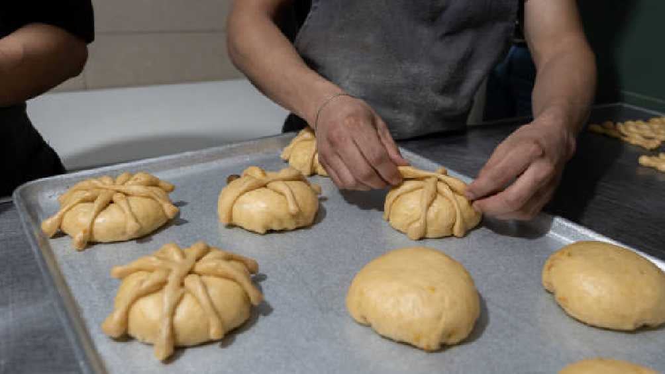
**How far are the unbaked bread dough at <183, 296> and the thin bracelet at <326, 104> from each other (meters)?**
0.270 m.

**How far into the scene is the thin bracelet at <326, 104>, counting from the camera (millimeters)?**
842 mm.

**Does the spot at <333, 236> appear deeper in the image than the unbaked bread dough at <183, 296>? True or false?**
True.

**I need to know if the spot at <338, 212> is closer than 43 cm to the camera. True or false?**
False.

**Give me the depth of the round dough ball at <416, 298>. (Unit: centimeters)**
67.6 cm.

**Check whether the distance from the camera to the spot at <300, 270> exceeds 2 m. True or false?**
False.

